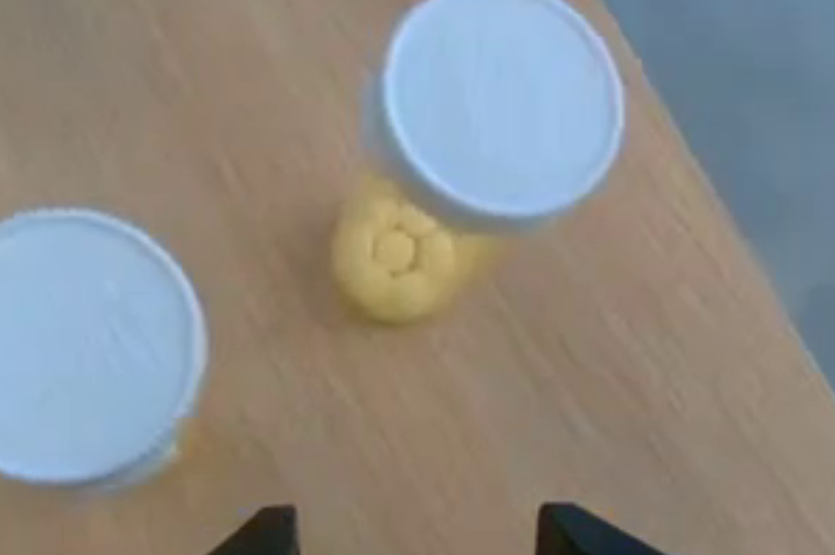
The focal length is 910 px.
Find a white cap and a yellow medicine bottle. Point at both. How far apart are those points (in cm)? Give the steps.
White cap: at (63, 343), depth: about 8.4 cm
Yellow medicine bottle: at (491, 133), depth: about 9.3 cm
Gap across the image: about 4.7 cm
Depth gap = 9.3 - 8.4 = 0.9 cm
Straight-line distance = sqrt(gap across the image^2 + depth gap^2) = sqrt(4.7^2 + 0.9^2) = 4.8 cm
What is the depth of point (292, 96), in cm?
15.6
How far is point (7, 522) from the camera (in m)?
0.140
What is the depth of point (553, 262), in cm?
15.9
